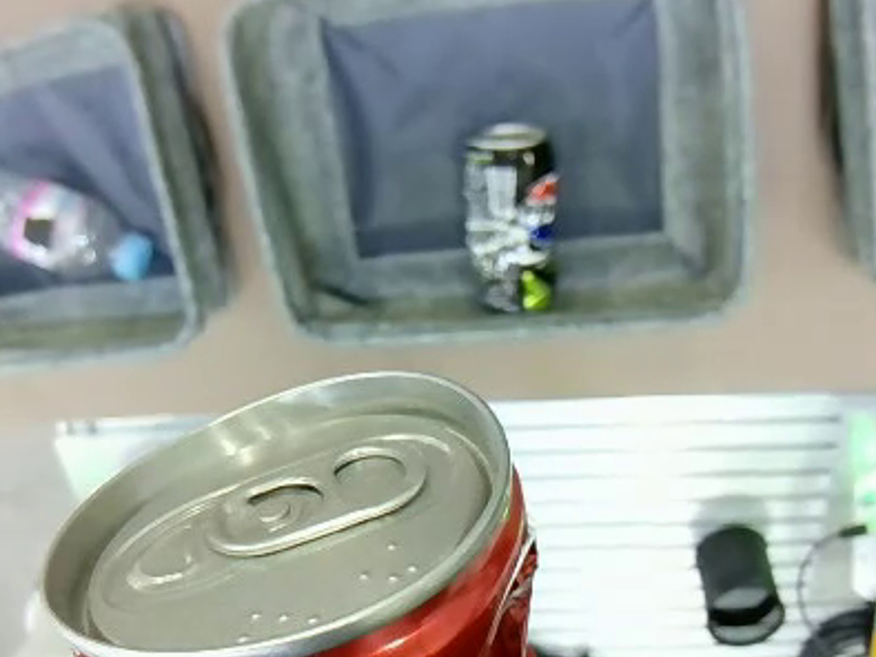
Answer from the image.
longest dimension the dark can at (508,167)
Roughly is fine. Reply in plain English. Around 116 mm, longest side.
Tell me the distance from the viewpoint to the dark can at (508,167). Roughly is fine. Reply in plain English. It's about 451 mm away.
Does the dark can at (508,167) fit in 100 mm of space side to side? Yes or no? yes
